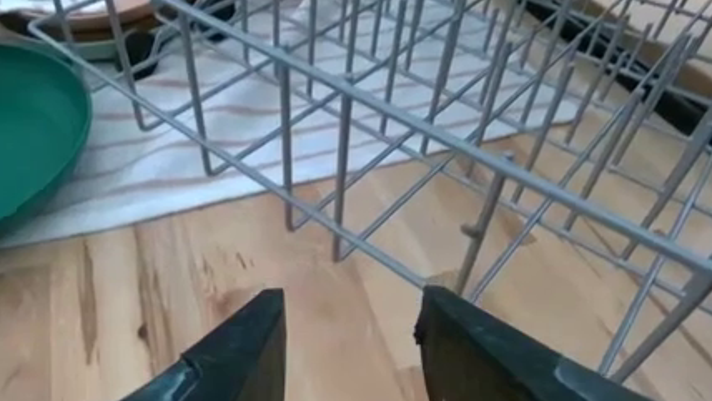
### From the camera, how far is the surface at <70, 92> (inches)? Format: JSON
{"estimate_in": 16}

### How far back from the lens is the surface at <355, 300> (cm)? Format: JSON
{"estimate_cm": 32}

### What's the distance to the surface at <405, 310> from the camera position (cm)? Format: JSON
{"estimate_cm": 32}

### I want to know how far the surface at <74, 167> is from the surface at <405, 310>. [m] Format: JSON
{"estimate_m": 0.24}

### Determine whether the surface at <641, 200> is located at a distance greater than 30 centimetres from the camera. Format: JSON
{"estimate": true}

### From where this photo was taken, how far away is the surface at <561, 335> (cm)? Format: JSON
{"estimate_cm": 32}

